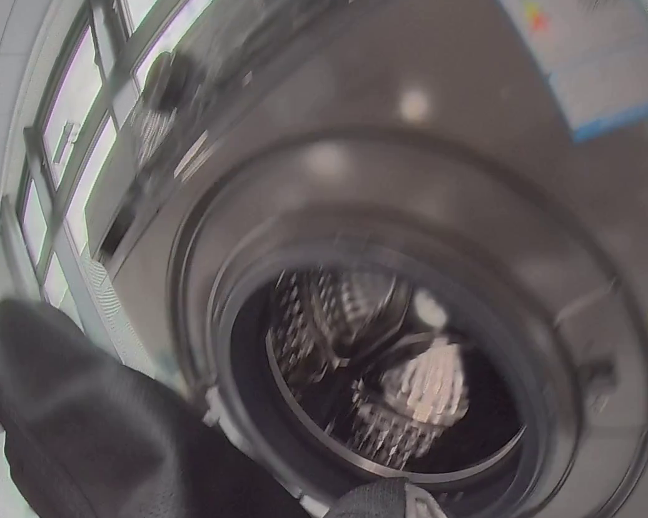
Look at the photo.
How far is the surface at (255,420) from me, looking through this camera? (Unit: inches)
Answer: roughly 13.4 in
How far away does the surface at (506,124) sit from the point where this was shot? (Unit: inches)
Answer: roughly 5.6 in
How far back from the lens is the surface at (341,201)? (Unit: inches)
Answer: roughly 8.5 in
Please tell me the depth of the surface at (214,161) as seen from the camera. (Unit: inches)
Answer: roughly 10.0 in
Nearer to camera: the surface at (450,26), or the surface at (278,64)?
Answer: the surface at (450,26)
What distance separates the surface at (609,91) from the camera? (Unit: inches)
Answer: roughly 4.4 in
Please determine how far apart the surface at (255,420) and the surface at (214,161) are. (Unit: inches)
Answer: roughly 10.6 in
